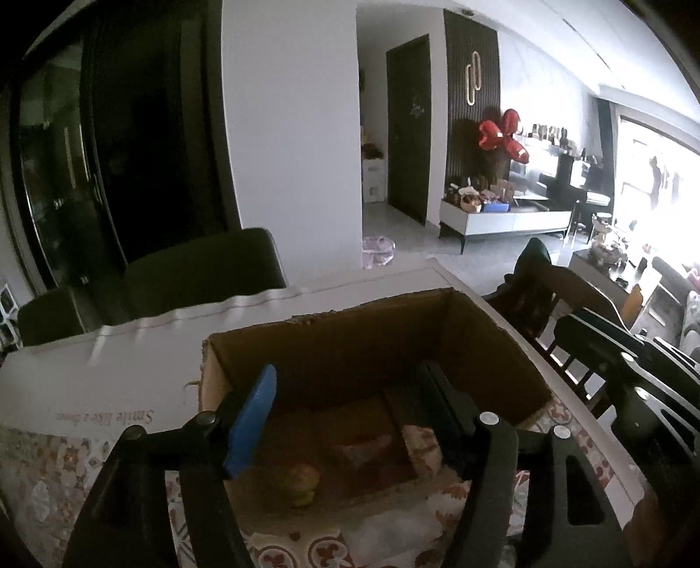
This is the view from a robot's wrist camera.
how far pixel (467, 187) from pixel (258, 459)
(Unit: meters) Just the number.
2.332

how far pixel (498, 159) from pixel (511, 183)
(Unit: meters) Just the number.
0.260

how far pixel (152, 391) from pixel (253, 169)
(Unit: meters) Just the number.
0.996

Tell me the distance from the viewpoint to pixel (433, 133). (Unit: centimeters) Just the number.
207.7

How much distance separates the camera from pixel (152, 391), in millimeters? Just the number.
313

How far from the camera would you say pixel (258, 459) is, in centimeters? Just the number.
23.5

